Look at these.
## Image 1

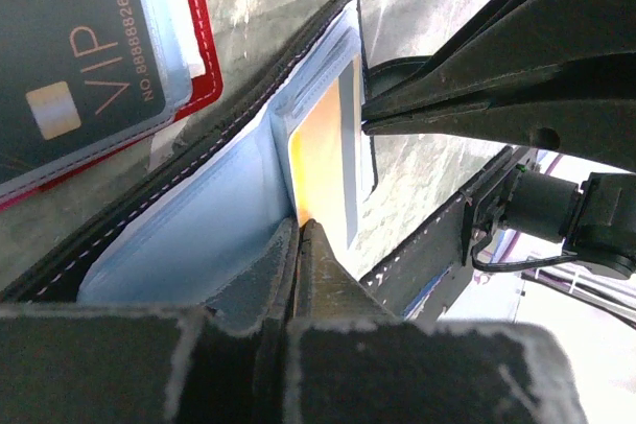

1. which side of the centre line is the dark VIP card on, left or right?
left
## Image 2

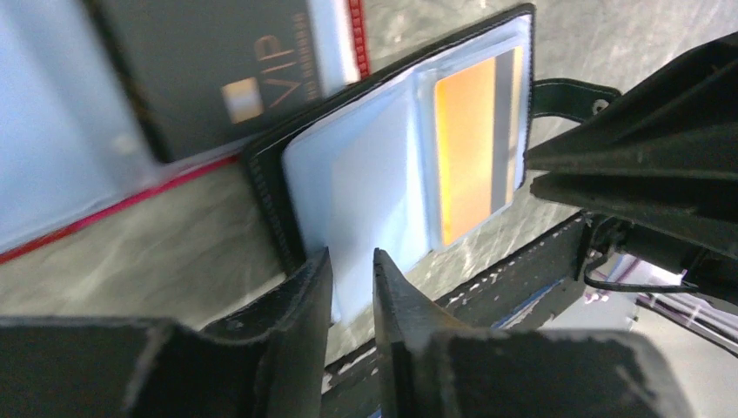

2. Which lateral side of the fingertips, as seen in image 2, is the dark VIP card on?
left
